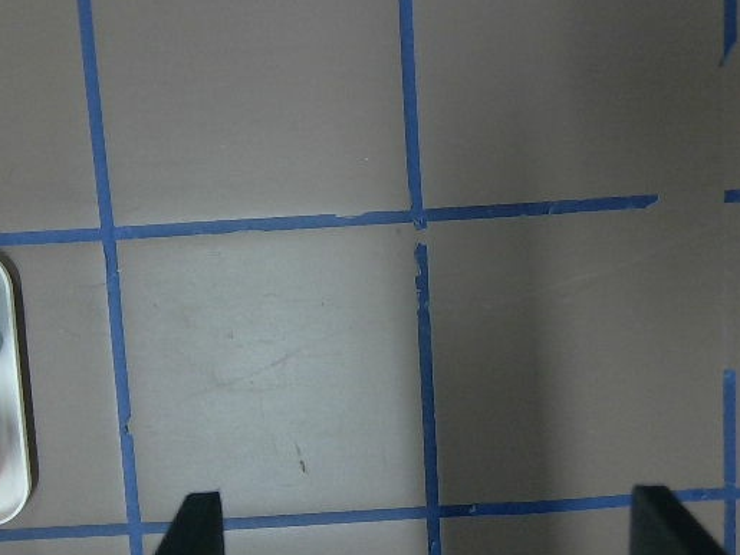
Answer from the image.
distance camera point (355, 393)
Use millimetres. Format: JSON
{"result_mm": 535}

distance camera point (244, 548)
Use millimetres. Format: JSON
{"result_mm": 553}

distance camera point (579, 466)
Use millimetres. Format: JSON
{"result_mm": 542}

